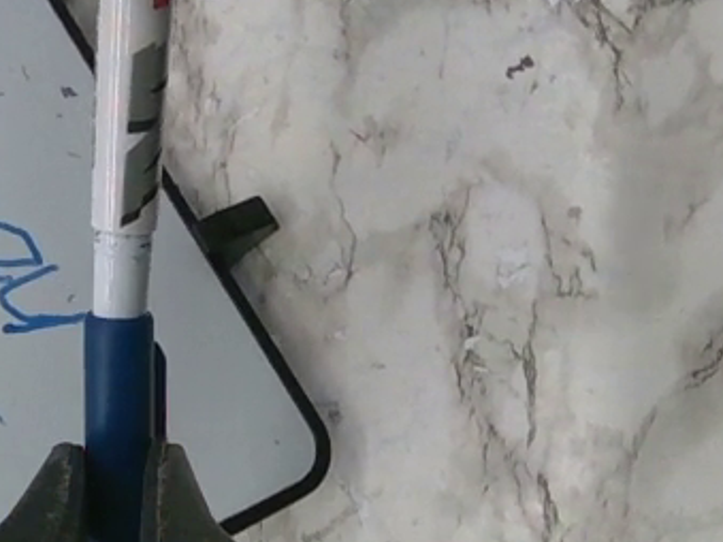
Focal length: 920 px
The distance from the camera to the spot at pixel (660, 447) is 12.2 in.
The real-world distance between the spot at pixel (660, 447) and the spot at pixel (487, 540) is approximately 2.5 in.
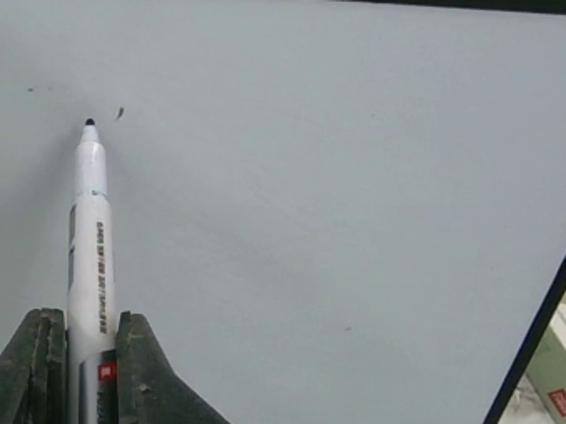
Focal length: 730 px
The distance from the camera to the spot at pixel (511, 358) is 11.4 in.
The real-world distance between the spot at pixel (511, 358) and the spot at pixel (418, 136) is approximately 4.3 in.
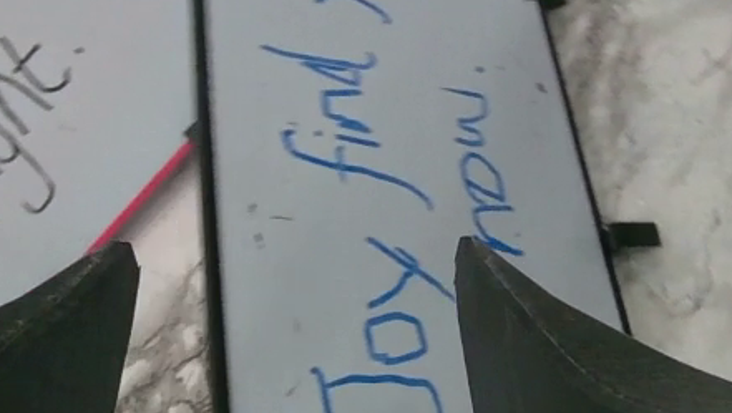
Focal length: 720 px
The distance from the camera to the spot at pixel (495, 369) is 4.6 in.
The real-world distance between the spot at pixel (351, 256) and the spot at pixel (475, 199) is approximately 3.0 in.
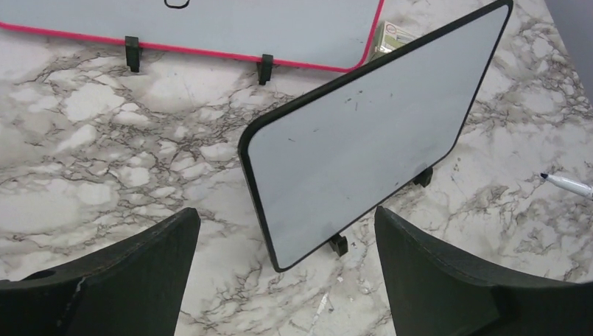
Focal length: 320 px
The distance from the camera to the spot at pixel (552, 26) is 25.1 in.
The real-world distance between the spot at pixel (255, 162) and the spot at pixel (552, 26) is approximately 29.4 in.
